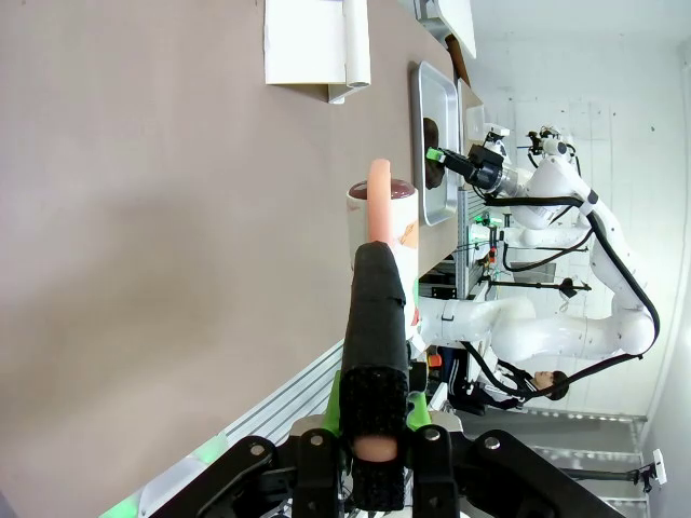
Which has more distance from the camera: the surface at (669, 363) or the surface at (121, 189)?

surface at (669, 363)

What's the depth to the surface at (140, 158)? [mm] Digits only.

261

Compare the surface at (44, 447) with the surface at (189, 274): which one is closer to the camera?

surface at (44, 447)

Estimate the distance from the camera to the surface at (649, 448). [mm] Digits only.

2771

How far does the surface at (34, 190) lie from the point of view of this shot? [mm] Digits only.

188

So how far is the surface at (34, 190) from the surface at (140, 158)? [mm] Digits only.

90

